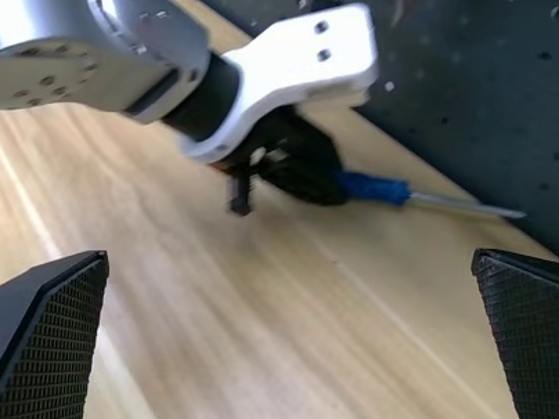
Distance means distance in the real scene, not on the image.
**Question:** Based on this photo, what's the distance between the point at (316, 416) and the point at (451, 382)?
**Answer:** 69 mm.

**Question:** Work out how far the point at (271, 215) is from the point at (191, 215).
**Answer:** 52 mm.

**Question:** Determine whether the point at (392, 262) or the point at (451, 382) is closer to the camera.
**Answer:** The point at (451, 382).

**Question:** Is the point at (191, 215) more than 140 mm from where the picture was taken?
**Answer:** Yes.

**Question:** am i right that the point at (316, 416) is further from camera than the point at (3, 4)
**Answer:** Yes.

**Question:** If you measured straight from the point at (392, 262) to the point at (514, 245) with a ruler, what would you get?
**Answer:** 71 mm.

